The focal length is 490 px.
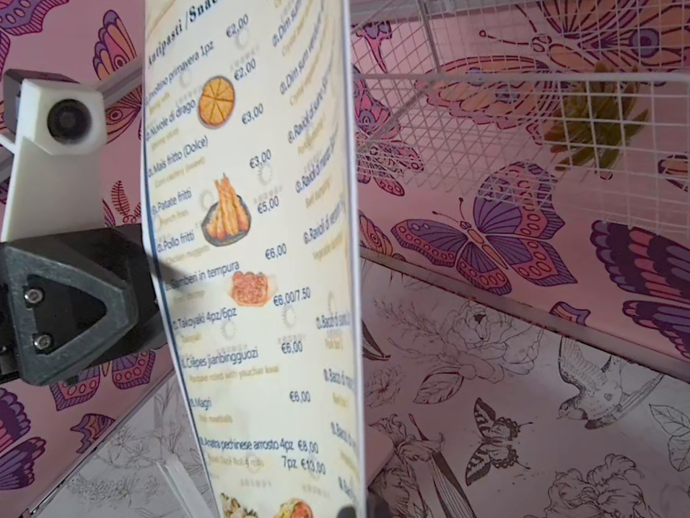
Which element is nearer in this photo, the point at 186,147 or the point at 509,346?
the point at 186,147

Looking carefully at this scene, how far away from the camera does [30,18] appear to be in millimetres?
696

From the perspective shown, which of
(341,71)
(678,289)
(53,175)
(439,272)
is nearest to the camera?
(341,71)

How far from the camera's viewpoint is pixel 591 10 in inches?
14.69

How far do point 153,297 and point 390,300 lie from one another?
21.64 inches

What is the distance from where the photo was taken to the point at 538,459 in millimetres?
507

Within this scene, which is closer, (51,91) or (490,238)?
(51,91)

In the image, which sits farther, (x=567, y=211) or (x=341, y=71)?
(x=567, y=211)

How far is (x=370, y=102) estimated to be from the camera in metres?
0.63

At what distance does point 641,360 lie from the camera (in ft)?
1.77

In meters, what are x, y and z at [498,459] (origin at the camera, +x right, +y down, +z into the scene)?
(0.168, 0.204, 0.526)

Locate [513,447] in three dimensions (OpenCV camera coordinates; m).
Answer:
(0.185, 0.192, 0.527)

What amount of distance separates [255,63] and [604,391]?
53.4cm

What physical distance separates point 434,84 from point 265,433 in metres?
0.46

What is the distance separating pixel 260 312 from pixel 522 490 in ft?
1.49

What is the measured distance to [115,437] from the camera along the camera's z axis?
0.81m

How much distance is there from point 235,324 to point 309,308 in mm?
48

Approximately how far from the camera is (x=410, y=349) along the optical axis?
67.9cm

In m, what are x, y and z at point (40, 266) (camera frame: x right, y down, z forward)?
(-0.133, 0.003, 0.218)

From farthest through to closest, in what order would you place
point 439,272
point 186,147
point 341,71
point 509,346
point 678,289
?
point 439,272
point 509,346
point 678,289
point 186,147
point 341,71

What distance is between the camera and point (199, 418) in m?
0.18

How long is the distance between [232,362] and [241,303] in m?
0.02

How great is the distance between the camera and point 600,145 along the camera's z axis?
0.40 meters
